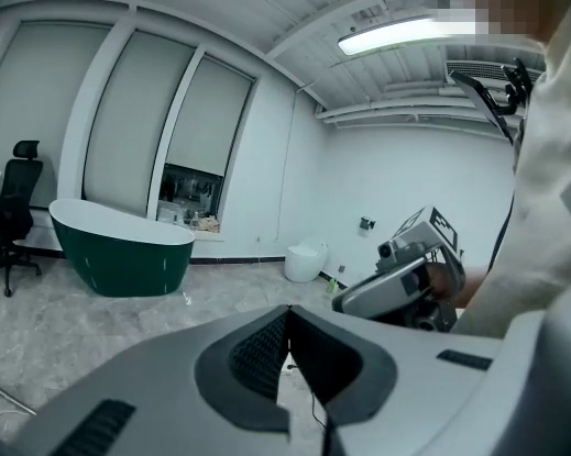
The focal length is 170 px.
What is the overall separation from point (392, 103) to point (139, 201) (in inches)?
121.73

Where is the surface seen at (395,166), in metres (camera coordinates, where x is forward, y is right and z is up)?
(1.882, 1.441, 0.807)

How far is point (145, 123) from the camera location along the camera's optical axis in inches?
49.85

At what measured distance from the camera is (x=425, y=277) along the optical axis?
0.137 metres

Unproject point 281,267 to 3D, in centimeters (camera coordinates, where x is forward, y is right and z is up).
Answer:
(258.4, -6.9, -62.6)

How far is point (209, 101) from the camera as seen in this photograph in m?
1.616

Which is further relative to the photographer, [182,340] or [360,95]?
[360,95]

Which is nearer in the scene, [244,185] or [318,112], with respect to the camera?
[244,185]

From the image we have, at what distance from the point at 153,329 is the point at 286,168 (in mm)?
2367

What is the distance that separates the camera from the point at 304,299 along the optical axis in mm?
1873

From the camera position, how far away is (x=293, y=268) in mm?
2202

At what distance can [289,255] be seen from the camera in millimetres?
2211

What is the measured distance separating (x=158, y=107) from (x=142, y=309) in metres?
1.963

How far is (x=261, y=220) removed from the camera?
2365 millimetres

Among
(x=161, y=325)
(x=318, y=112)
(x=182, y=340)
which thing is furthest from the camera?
(x=318, y=112)

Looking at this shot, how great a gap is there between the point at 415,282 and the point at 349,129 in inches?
117.24

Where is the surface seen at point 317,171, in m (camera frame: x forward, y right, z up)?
(2.726, 0.543, 0.956)

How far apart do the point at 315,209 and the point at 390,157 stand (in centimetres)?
138.2

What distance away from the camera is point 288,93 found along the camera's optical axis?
79.61 inches

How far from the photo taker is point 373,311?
0.125 meters

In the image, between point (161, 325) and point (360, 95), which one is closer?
point (161, 325)

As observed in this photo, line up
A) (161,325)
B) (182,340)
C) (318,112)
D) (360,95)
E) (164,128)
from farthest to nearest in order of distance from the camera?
1. (318,112)
2. (360,95)
3. (164,128)
4. (161,325)
5. (182,340)

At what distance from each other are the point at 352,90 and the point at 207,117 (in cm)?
203.6
